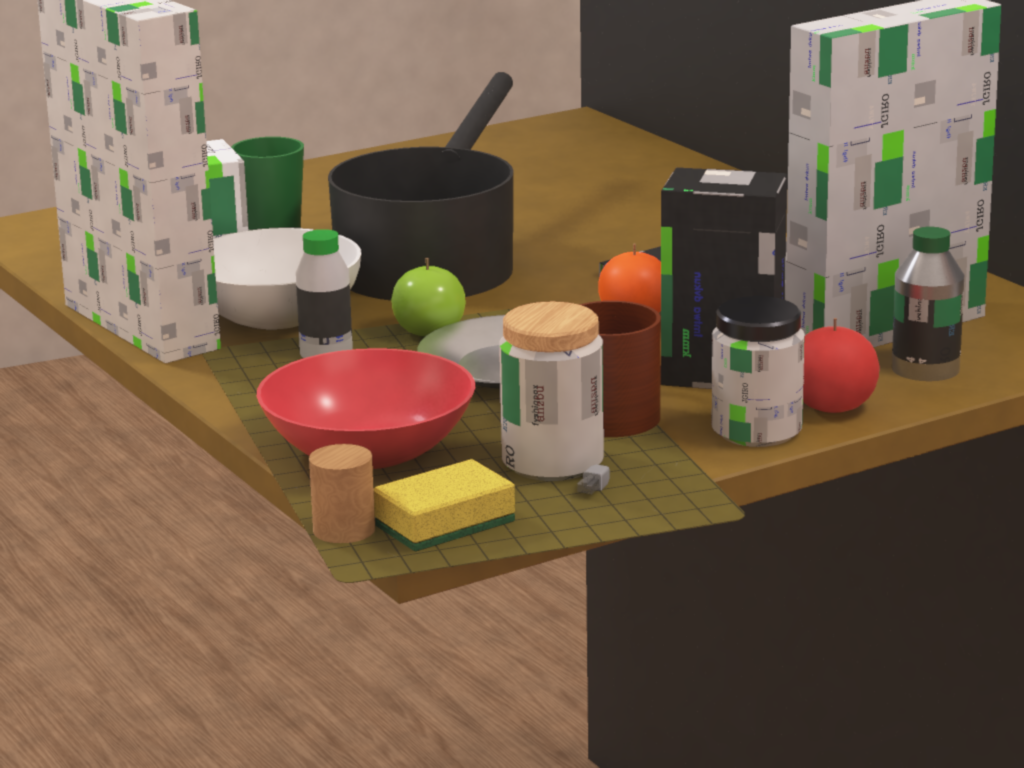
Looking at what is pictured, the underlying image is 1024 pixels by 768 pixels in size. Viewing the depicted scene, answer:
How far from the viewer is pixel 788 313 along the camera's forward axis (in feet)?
6.312

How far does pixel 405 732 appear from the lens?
10.645 ft

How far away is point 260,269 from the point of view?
7.484ft

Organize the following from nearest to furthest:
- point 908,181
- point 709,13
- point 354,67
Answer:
1. point 908,181
2. point 709,13
3. point 354,67

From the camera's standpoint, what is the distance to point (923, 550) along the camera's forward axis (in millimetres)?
2477

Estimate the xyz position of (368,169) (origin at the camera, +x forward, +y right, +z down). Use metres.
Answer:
(2.366, -0.135, -0.202)

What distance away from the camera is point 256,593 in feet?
11.884

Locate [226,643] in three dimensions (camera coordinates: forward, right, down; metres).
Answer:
(3.482, -0.395, 0.359)

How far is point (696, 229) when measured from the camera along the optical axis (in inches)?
78.98

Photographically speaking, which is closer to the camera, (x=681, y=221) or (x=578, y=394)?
(x=578, y=394)

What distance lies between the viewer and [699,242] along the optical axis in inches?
79.11

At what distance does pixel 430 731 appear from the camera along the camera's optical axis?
3.246 m

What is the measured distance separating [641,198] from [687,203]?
0.530m

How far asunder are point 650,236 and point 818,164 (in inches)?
15.18

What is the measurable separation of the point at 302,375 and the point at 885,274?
19.80 inches

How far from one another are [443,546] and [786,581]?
0.976 meters

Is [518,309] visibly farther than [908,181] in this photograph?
No
